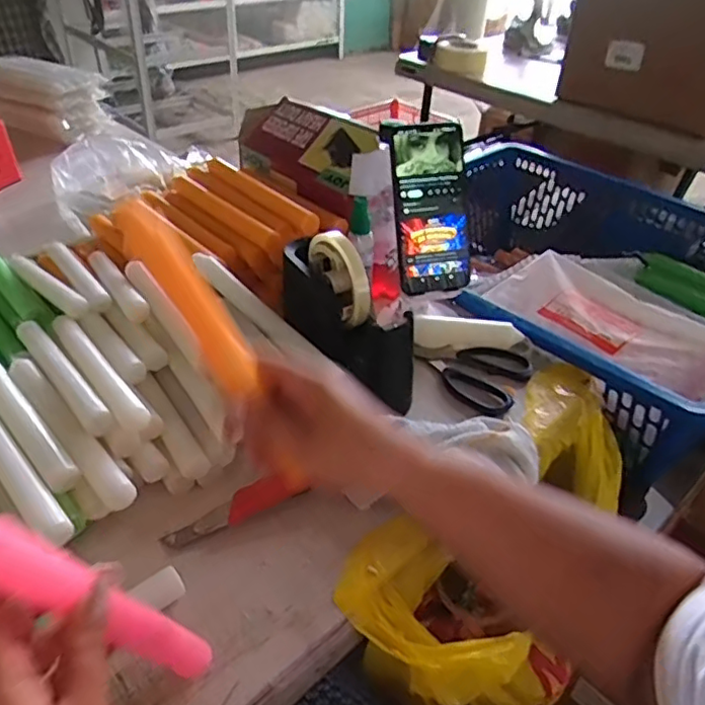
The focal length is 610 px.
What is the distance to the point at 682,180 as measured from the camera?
8.290 feet

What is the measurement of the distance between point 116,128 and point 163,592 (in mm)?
1012

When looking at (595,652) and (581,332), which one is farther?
(581,332)

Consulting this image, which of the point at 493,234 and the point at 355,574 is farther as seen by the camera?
the point at 493,234

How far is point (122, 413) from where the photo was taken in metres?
0.47

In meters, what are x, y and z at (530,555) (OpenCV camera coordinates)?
(0.104, 0.119, 0.357)

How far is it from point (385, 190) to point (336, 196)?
0.09 metres

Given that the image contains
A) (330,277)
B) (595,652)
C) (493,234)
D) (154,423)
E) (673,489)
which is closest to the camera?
(595,652)

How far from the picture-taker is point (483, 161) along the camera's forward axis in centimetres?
108.9

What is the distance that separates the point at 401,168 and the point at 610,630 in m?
0.43

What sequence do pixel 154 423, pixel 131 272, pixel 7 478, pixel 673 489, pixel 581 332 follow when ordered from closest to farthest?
pixel 7 478
pixel 154 423
pixel 131 272
pixel 581 332
pixel 673 489

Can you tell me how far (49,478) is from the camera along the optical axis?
17.01 inches

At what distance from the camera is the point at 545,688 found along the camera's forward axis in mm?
508

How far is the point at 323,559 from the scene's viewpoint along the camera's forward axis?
44.8 centimetres

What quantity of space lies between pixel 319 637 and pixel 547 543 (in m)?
0.17

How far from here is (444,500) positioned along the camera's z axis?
35.4 centimetres

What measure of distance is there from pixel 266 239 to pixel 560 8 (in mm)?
1599

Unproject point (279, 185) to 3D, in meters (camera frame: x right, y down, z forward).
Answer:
(-0.094, -0.214, 0.779)

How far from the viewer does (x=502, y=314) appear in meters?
0.69

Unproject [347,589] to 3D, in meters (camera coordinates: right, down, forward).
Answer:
(-0.003, 0.168, 0.431)

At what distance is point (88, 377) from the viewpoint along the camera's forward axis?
512mm

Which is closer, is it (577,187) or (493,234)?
(577,187)

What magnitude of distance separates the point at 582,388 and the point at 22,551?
508 millimetres
